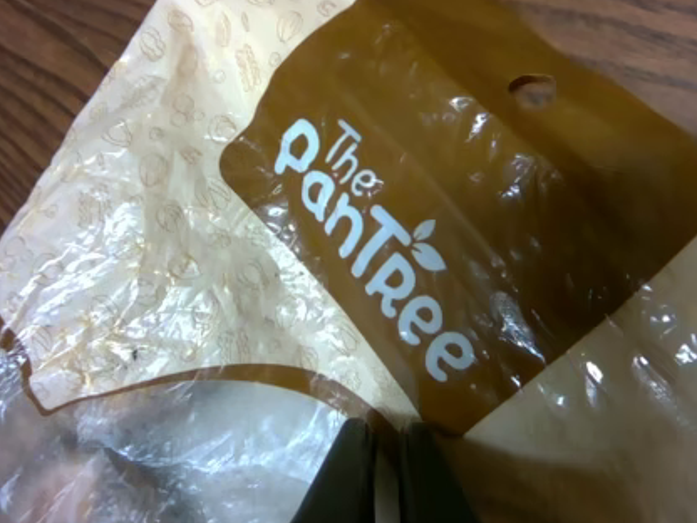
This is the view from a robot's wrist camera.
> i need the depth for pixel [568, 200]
Around 8.2 cm.
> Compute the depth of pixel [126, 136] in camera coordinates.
Around 12.2 cm.
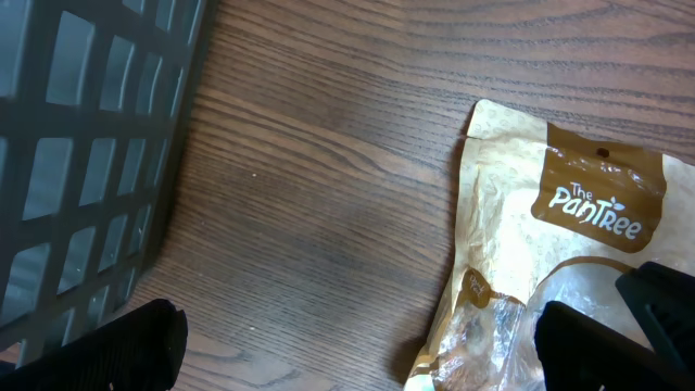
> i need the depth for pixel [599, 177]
Around 19.4 cm.
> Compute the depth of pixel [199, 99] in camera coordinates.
Around 22.4 cm.
